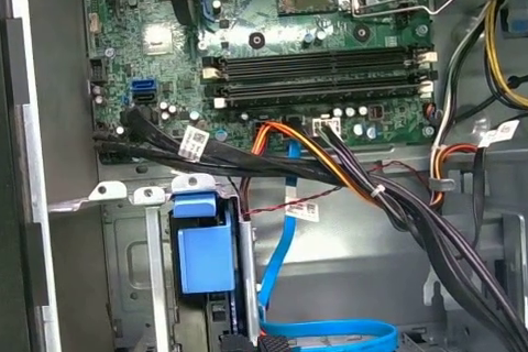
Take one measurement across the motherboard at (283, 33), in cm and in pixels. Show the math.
Physical span ≈ 24.5 cm
Edges: (87, 33), (430, 33)
Span in the image = 430 - 87 = 343 px
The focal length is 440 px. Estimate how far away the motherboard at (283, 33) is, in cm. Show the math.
Depth = focal length * physical span / span in the image = 440 * 24.5 / 343 = 31.4 cm
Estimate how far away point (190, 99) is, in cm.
31.2
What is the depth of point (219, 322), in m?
0.181
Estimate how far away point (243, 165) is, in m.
0.249
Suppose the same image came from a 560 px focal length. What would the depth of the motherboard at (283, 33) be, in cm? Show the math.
Depth = focal length * physical span / span in the image = 560 * 24.5 / 343 = 40.0 cm
